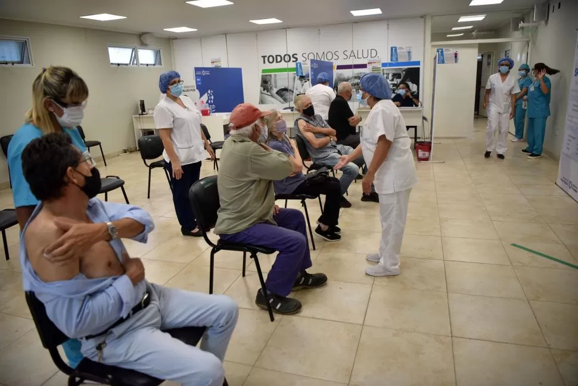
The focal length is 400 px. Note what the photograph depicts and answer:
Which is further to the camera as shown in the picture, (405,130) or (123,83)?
(123,83)

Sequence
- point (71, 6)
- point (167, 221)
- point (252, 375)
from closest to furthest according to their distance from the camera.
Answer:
point (252, 375) < point (167, 221) < point (71, 6)

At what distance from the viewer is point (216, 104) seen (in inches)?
269

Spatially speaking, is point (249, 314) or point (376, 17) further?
point (376, 17)

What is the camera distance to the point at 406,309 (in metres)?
2.44

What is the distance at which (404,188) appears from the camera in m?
2.68

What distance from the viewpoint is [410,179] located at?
270 centimetres

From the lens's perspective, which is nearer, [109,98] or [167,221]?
[167,221]

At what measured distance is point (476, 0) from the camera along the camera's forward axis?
6672mm

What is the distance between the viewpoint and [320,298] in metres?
2.61

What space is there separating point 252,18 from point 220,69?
1.69m

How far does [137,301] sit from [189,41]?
9.49m

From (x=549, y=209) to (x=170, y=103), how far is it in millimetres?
3863

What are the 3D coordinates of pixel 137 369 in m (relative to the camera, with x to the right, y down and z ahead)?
(-0.51, 0.60, 1.36)

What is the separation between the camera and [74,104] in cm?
181

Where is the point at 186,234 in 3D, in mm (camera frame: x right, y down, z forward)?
(-981, 395, 3828)

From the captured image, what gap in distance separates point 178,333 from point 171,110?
240 cm

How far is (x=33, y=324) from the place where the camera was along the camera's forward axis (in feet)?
8.04

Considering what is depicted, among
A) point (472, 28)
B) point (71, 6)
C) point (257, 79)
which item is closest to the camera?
point (71, 6)

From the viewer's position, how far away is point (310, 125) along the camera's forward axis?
3934 millimetres

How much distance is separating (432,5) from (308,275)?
6.07 m

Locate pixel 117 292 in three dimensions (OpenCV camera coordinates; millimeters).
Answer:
(-559, 323, 1303)

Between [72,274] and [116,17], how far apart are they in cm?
669
